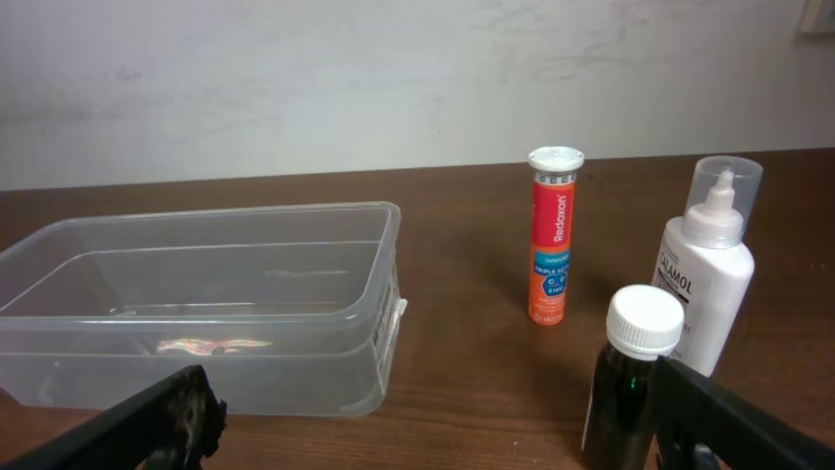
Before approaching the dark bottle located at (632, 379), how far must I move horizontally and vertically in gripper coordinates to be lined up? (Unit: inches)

Shift 4 in to the right and 3 in down.

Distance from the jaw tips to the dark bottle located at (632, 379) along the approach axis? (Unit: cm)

7 cm more.

